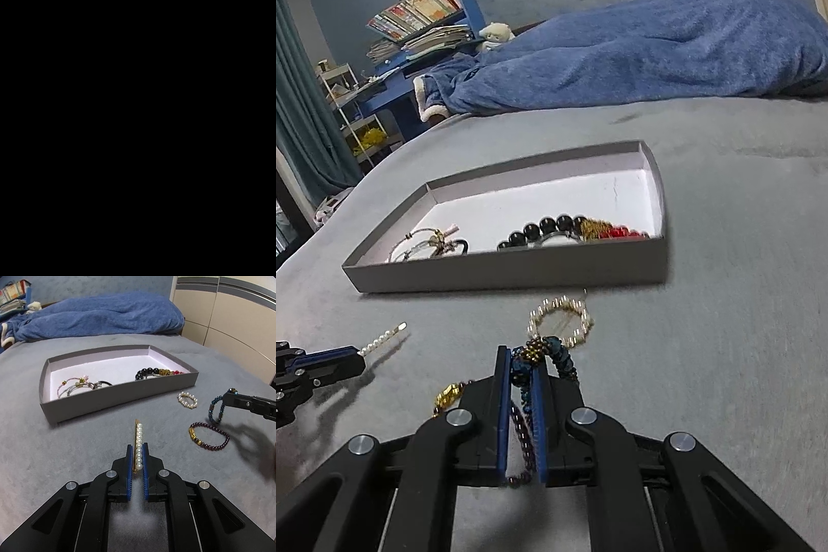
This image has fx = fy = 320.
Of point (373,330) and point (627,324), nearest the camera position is point (627,324).
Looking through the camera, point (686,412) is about 5.1 inches away.
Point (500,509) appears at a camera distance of 4.4 inches.
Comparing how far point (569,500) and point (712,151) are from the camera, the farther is point (712,151).
